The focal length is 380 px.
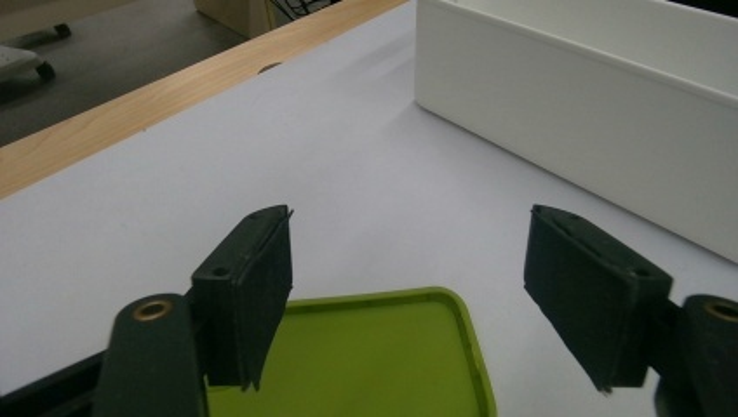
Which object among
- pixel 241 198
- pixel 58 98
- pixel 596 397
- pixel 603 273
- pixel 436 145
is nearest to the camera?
pixel 603 273

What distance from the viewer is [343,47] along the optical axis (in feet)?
1.268

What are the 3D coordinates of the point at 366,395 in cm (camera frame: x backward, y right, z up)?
(-17.8, -0.2, -8.9)

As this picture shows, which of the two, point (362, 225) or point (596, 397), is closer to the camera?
point (596, 397)

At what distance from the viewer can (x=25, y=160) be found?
12.07 inches

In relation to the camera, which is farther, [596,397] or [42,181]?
[42,181]

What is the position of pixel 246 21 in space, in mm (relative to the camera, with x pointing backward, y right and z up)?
(-1558, -512, 776)

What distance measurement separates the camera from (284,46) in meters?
0.424

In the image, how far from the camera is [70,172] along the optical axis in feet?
0.891

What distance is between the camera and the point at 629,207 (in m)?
0.243

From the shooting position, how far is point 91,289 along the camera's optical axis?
21.4 cm

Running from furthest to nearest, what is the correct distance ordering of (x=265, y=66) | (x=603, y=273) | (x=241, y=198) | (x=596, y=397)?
1. (x=265, y=66)
2. (x=241, y=198)
3. (x=596, y=397)
4. (x=603, y=273)

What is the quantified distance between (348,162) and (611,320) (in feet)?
0.736

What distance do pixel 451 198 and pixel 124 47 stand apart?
1.834 meters

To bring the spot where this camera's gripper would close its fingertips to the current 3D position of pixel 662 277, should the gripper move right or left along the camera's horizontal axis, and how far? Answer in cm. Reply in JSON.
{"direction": "right", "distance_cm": 4.3}

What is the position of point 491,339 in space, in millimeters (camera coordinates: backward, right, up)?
(-197, 64, -69)

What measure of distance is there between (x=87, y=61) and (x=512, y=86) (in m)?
1.834

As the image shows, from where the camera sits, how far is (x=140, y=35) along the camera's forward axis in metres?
1.637

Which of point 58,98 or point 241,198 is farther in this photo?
point 58,98

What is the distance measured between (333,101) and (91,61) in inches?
66.23

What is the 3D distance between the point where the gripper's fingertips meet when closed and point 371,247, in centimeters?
12.1

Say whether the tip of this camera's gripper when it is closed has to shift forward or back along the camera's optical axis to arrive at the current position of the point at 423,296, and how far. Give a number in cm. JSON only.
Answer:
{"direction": "forward", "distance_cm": 9.1}

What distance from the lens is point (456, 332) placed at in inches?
7.70

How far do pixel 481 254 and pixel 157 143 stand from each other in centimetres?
25.4

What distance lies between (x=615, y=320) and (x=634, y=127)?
0.607 feet

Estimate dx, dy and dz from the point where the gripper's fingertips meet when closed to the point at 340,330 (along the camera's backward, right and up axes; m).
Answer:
(-0.084, -0.025, -0.057)

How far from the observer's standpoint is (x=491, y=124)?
276 millimetres
